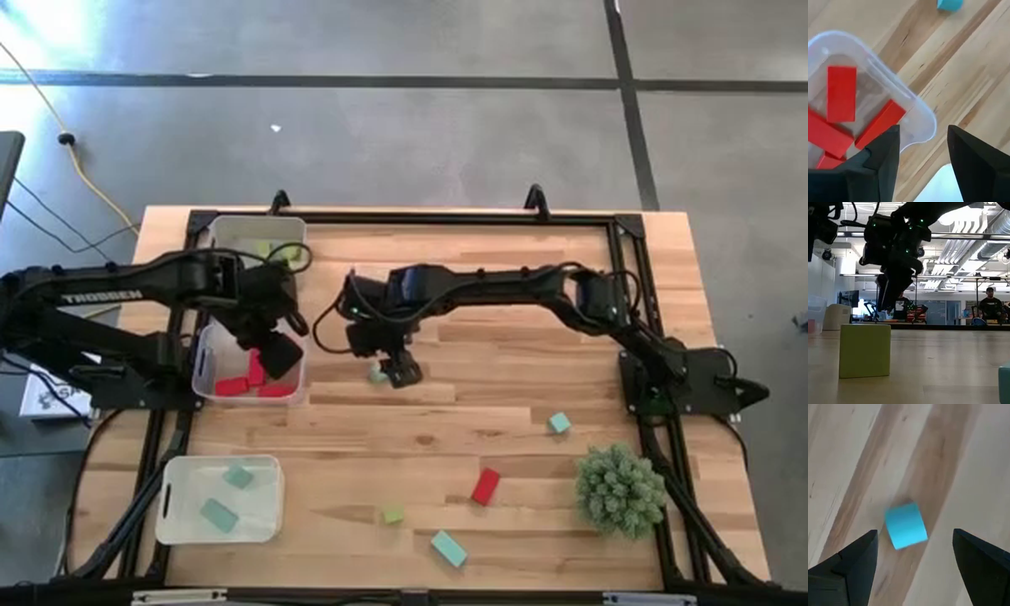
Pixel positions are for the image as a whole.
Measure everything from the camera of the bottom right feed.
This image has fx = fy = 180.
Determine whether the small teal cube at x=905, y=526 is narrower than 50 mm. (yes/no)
yes

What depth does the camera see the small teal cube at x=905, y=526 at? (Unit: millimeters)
Roughly 153 mm from the viewpoint.

